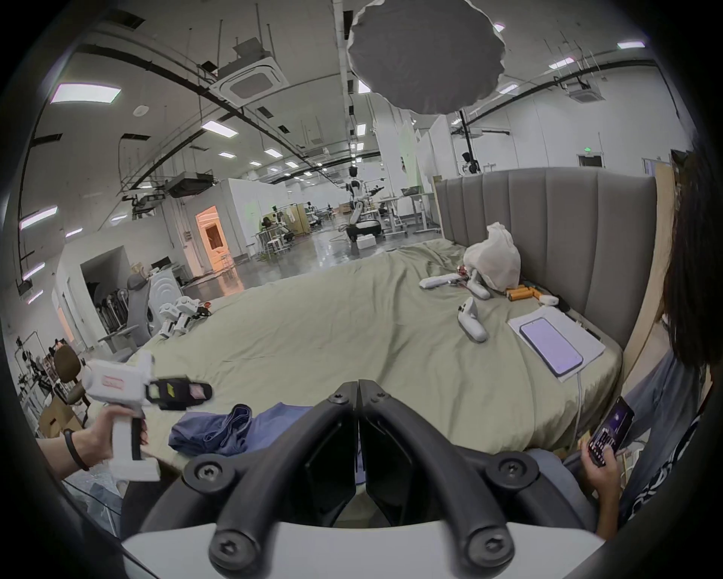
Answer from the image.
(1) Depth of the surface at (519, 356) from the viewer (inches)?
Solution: Roughly 13.3 inches from the viewpoint.
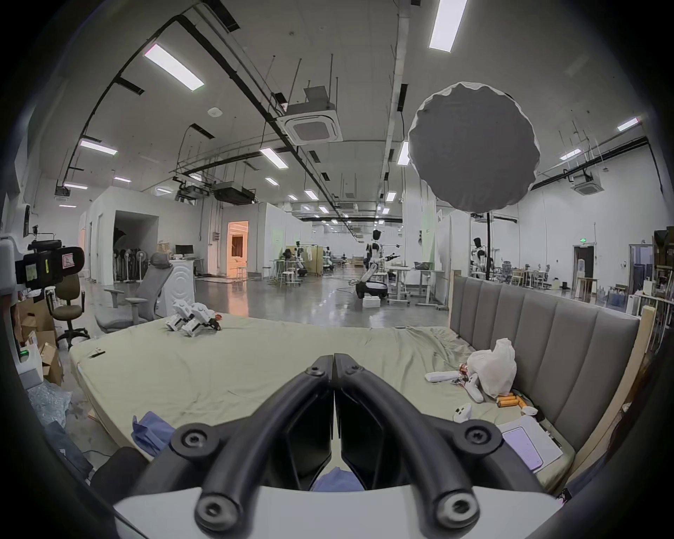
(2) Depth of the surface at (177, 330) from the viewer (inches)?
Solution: Roughly 36.5 inches from the viewpoint.
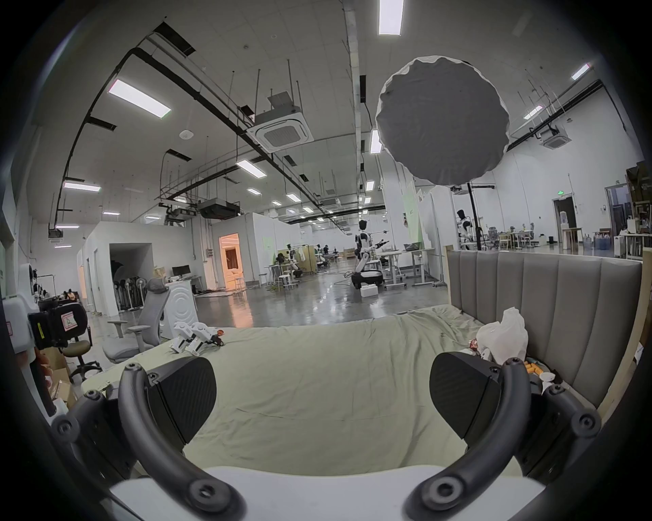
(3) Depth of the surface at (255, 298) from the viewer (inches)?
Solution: Roughly 193.8 inches from the viewpoint.
